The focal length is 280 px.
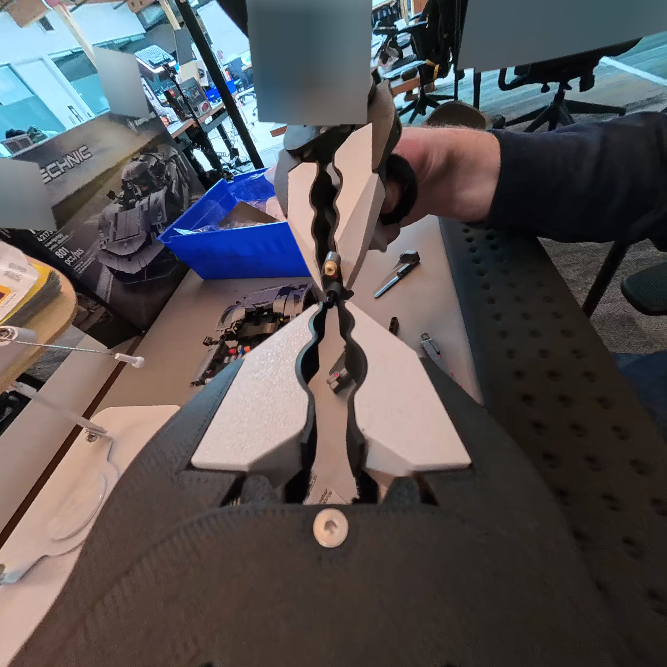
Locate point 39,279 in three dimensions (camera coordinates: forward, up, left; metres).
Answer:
(0.232, 0.044, 0.244)

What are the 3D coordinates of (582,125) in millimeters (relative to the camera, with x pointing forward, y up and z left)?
(256, 190, -227)

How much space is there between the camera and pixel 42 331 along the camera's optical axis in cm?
23.8

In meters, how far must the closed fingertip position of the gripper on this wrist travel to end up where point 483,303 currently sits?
0.204

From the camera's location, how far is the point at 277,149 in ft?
10.937

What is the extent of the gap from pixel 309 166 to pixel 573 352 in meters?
0.251

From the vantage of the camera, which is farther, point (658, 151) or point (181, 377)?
point (181, 377)

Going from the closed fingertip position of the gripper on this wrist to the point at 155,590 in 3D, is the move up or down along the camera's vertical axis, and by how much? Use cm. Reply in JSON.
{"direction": "down", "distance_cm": 5.4}

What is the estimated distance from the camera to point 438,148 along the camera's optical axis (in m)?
0.228

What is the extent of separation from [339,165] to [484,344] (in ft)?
0.646

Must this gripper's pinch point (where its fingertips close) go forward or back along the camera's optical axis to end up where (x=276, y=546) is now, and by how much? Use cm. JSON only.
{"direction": "back", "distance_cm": 10.5}

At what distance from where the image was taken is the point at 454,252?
0.350m

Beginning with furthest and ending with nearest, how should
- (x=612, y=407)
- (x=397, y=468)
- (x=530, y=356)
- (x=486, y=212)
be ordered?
(x=486, y=212)
(x=530, y=356)
(x=612, y=407)
(x=397, y=468)

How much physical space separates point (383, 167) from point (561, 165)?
210 mm

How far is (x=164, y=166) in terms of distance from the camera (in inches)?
22.15

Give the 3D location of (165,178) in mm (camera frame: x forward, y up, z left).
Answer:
(561, 311, 336)

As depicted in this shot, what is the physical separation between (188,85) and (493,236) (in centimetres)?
336.9

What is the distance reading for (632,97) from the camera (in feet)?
6.016

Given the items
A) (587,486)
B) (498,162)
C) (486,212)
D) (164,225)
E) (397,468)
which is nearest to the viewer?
(397,468)

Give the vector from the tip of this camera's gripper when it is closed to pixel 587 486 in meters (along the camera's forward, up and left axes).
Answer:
(0.022, -0.111, -0.158)

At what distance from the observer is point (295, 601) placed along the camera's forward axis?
0.041 meters

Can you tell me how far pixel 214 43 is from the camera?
4.168 meters

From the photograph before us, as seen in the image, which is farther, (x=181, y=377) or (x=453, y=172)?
(x=181, y=377)

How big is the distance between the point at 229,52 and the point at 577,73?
498.2cm

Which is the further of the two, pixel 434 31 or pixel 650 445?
pixel 434 31

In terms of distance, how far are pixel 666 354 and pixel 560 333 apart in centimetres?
24.1

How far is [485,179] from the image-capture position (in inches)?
10.36
